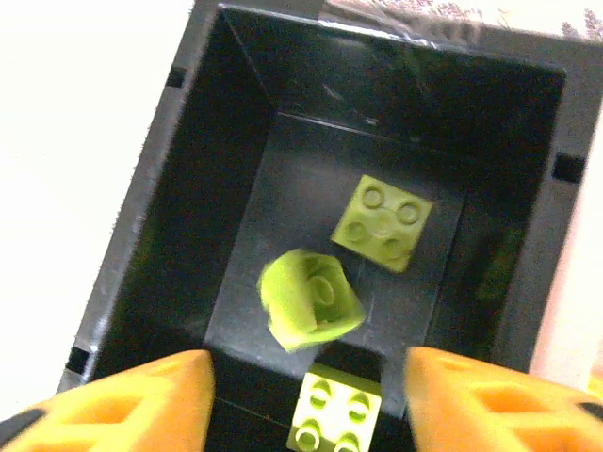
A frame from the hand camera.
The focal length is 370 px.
From the black container at column 152, row 207, is the gripper toward the right or left edge of the image?

Right.

For the blurred lime green lego at column 310, row 301, the stationary target, which direction must the black container at column 152, row 207 be moved horizontally in the image?

Right.

To get the blurred lime green lego at column 310, row 301 onto the black container at column 152, row 207, is the required image direction down or up?

Up.

Would the fingertips end up beyond the blurred lime green lego at column 310, row 301 if the gripper moved forward exactly 0.02 m?

No.

